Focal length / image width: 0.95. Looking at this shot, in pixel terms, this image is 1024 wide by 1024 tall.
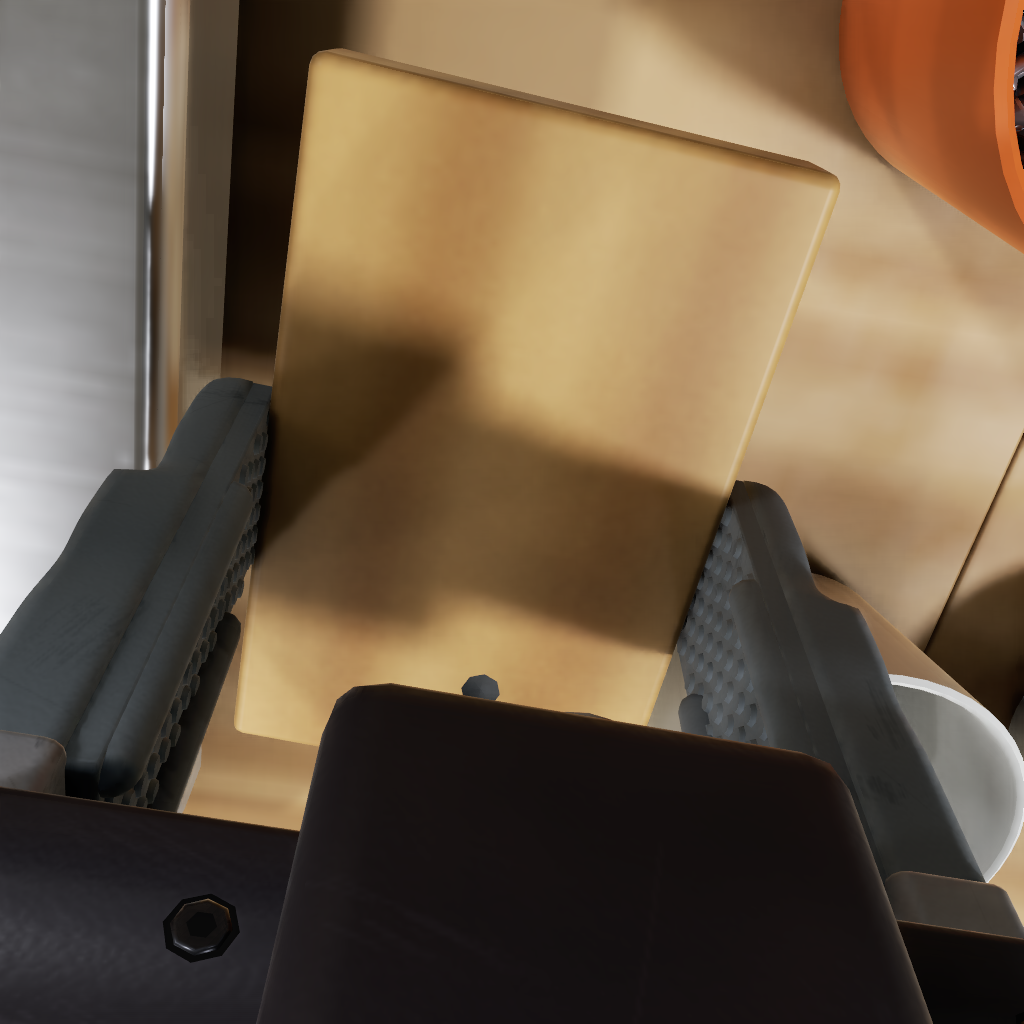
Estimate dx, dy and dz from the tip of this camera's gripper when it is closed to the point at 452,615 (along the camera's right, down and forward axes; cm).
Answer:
(-0.6, 1.8, -0.2)

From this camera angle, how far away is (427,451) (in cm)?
14.3

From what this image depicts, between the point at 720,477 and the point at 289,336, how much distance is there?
66 millimetres

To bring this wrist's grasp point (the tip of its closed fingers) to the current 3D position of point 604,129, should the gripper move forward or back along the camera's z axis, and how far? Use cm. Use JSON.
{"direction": "back", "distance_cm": 3.5}

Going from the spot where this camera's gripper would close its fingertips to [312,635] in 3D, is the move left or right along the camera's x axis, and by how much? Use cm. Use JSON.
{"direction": "left", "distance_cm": 2.8}

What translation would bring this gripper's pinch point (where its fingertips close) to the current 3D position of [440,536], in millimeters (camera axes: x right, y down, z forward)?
(-7, 5, -8)

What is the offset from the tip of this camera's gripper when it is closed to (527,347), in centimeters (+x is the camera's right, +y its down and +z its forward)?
(0.6, -2.2, -2.2)

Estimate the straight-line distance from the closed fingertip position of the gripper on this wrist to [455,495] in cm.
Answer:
1.3

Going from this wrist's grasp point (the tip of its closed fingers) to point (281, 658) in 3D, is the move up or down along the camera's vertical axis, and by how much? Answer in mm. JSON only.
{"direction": "down", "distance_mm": 25}

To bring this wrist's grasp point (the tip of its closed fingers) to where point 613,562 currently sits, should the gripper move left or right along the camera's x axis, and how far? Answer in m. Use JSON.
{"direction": "right", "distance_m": 0.020}

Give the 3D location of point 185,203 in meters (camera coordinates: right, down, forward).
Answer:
(-0.066, -0.063, 0.198)

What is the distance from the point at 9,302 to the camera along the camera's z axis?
0.519 feet

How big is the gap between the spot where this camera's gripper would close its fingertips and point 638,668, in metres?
0.037

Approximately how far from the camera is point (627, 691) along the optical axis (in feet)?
0.533

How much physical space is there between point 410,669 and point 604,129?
8.8cm

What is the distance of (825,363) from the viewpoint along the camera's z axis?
0.277 metres

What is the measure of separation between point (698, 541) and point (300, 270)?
2.78 inches

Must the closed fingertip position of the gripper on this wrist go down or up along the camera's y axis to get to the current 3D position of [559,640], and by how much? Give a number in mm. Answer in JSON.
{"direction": "down", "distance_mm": 22}

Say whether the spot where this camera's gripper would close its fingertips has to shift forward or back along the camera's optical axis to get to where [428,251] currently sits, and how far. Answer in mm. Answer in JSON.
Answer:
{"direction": "back", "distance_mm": 28}

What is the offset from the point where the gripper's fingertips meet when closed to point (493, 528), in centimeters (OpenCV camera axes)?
(0.1, 0.4, -0.9)
